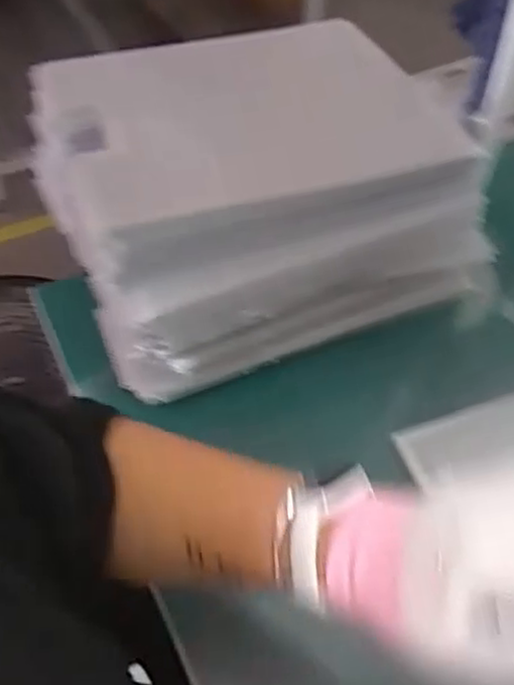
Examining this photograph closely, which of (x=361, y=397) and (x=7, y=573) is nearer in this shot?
(x=7, y=573)

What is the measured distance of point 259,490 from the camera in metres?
0.420

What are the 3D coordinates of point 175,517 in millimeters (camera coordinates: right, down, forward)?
(-46, 98, 426)

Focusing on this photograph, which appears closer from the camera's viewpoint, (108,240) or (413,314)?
(108,240)

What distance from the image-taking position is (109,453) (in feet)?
1.476

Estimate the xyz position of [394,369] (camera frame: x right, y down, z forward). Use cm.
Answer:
(14.1, 2.7, 73.9)

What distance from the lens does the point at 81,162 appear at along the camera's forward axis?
606mm

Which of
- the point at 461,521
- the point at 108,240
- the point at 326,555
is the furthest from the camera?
the point at 108,240

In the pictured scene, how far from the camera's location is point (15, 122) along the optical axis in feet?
5.642

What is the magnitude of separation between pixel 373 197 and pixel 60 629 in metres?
0.398

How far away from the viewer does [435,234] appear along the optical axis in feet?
2.174

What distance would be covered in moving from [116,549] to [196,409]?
0.239 metres

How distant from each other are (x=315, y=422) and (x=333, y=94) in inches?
12.62

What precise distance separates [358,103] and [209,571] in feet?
1.515

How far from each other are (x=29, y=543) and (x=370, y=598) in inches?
7.54

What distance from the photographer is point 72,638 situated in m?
0.429

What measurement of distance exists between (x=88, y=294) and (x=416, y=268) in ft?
1.045

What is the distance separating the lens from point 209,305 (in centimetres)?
59.4

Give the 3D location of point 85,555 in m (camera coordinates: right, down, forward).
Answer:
(-0.097, 0.120, 0.430)

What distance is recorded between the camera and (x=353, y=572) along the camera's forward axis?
14.32 inches

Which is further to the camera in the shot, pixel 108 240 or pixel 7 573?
pixel 108 240

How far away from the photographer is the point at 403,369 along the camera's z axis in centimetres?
74.6

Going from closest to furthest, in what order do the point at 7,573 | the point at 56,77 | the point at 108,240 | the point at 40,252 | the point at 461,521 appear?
the point at 461,521
the point at 7,573
the point at 108,240
the point at 56,77
the point at 40,252
